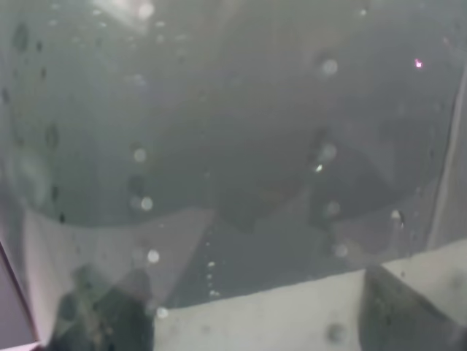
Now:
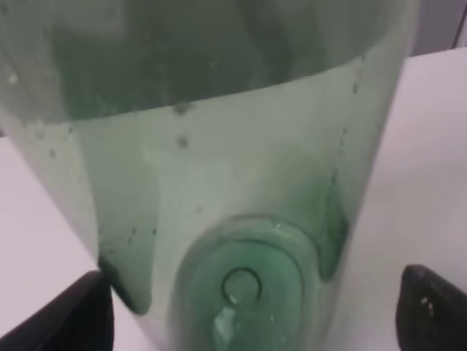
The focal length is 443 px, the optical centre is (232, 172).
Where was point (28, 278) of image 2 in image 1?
out of view
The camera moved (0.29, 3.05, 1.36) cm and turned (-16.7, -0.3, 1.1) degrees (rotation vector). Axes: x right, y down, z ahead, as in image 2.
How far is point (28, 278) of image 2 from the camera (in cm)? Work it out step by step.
Match in image 1: out of view, so can't triangulate
Depth by eye ~ 16.7 cm
